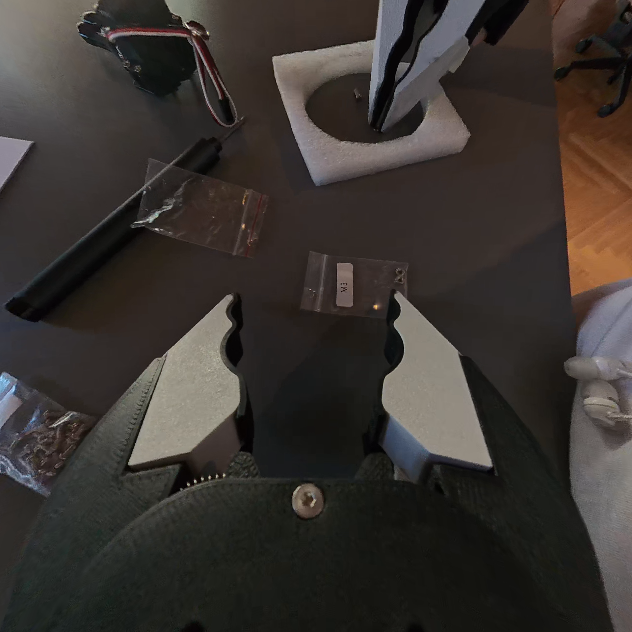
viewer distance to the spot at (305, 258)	7 inches.
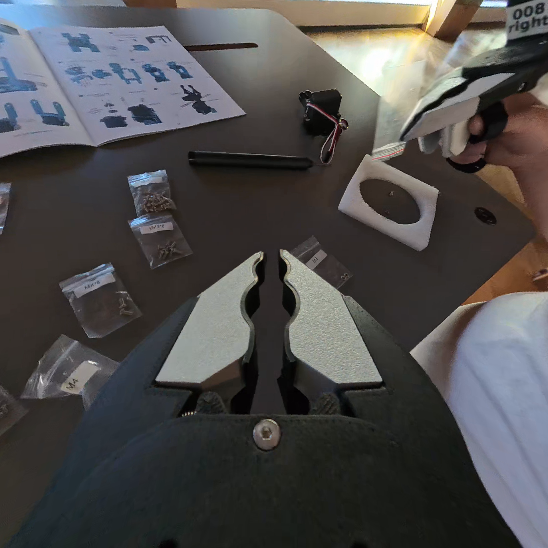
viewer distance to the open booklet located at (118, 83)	13 inches.
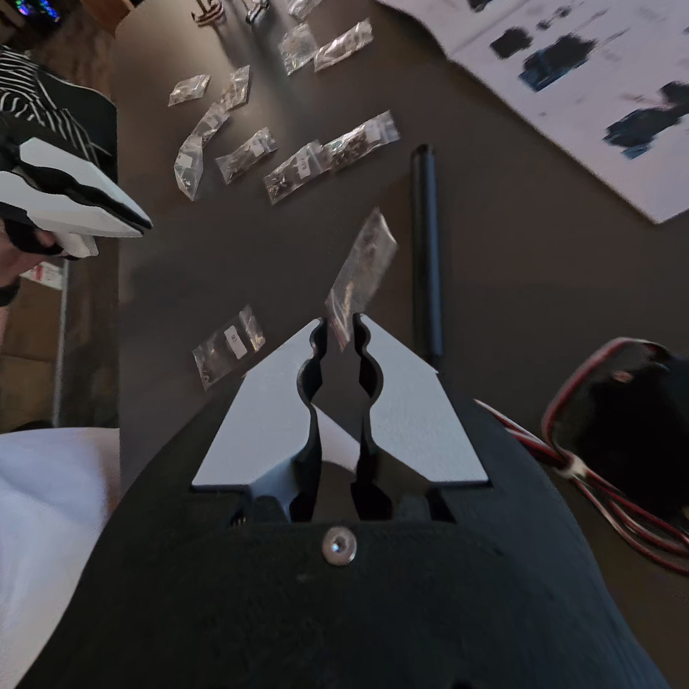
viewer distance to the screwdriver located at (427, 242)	7 inches.
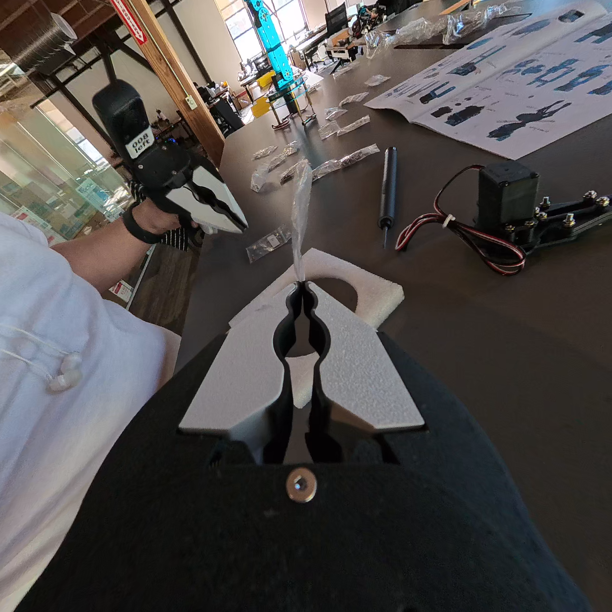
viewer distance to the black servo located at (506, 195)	6 inches.
